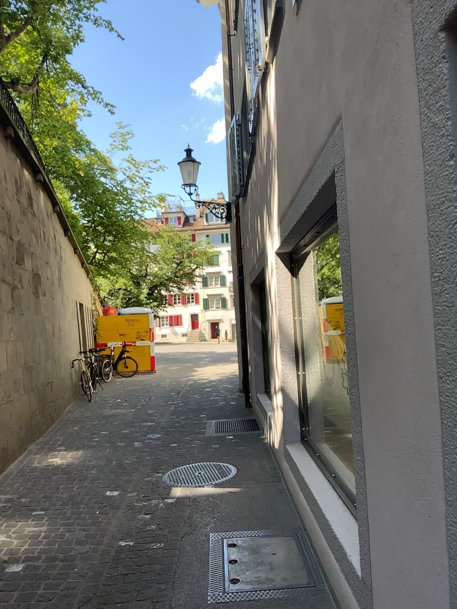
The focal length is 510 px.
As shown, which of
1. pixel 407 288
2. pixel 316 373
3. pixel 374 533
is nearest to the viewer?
pixel 407 288

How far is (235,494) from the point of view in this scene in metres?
4.27

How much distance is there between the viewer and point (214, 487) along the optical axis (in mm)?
4488

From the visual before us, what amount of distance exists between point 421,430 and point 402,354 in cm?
23

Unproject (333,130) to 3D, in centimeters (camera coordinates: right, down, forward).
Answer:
(43, -71, 210)

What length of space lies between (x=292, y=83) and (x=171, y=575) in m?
3.01

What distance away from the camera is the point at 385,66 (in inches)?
57.3

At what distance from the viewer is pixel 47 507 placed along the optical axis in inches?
165

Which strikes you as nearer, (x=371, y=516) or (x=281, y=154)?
(x=371, y=516)

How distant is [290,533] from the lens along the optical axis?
342 cm

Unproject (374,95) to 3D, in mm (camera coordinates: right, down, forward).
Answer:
(445, -640, 1574)

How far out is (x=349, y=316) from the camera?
80.1 inches

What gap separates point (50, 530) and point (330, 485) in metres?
2.16

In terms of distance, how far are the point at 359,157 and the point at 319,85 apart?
69cm

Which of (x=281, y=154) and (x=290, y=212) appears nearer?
(x=290, y=212)

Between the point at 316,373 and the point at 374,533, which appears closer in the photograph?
the point at 374,533

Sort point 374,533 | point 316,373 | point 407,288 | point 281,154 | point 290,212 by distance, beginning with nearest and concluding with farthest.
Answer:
point 407,288, point 374,533, point 290,212, point 281,154, point 316,373

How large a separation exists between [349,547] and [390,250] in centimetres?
135

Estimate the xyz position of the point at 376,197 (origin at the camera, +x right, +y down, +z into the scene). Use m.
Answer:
(0.46, -0.33, 1.61)

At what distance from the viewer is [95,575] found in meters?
3.08

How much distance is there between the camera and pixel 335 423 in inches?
141

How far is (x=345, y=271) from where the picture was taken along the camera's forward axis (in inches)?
83.5

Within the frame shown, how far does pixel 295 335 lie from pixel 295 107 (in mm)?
2462
